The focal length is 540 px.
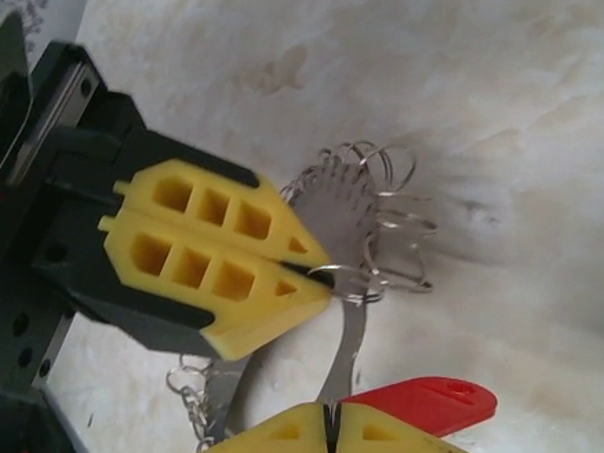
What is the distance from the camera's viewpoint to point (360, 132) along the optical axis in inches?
9.53

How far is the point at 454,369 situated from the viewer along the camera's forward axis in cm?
17.9

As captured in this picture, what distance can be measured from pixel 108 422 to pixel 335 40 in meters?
0.29

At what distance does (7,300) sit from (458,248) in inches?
5.47

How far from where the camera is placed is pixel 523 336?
0.16 meters

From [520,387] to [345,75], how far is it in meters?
0.16

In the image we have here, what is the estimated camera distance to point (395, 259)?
21.0 cm

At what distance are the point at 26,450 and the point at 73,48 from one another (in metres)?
0.41

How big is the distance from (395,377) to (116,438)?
242mm

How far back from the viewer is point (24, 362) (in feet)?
0.52

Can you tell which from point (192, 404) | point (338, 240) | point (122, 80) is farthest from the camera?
point (122, 80)

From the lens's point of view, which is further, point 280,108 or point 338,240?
point 280,108

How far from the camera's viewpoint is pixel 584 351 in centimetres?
14.8

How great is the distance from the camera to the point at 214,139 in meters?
0.35

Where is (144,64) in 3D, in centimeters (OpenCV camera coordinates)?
(-13.8, -14.3, 48.4)

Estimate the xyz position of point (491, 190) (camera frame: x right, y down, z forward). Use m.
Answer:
(0.065, -0.012, 0.183)

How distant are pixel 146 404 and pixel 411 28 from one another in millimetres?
266

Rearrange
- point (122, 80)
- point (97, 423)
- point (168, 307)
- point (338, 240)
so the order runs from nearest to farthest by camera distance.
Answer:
point (168, 307), point (338, 240), point (97, 423), point (122, 80)

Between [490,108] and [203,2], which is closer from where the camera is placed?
[490,108]

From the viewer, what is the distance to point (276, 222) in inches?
6.27

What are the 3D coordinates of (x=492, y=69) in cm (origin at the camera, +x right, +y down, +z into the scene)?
(7.0, -5.7, 19.4)

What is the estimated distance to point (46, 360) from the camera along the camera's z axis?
169 millimetres

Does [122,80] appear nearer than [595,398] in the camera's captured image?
No
